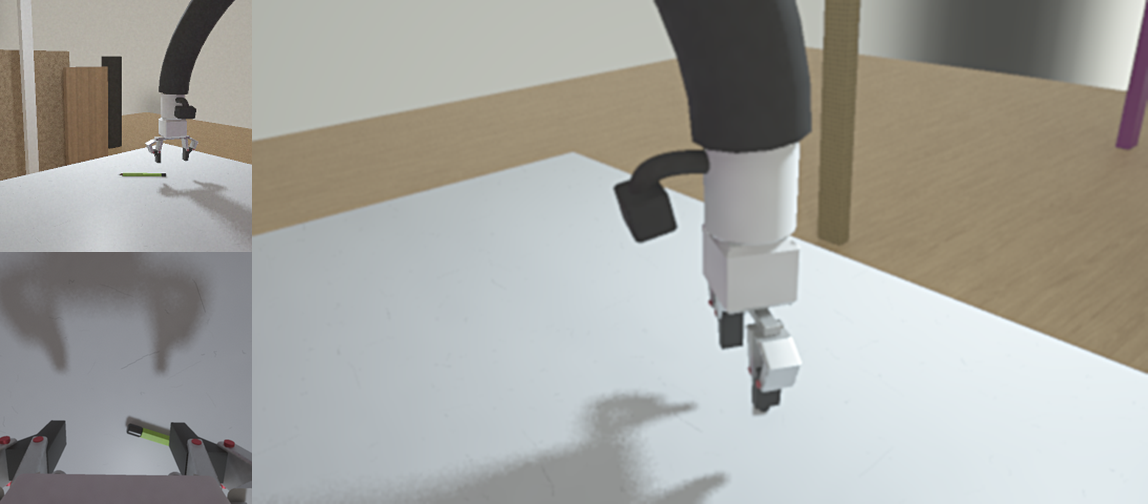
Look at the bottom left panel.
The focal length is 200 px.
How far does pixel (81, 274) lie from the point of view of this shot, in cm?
approximately 14.2 centimetres
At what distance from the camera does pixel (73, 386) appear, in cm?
approximately 15.7 centimetres
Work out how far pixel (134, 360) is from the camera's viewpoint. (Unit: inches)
approximately 6.1 inches
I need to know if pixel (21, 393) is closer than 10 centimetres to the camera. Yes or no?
no
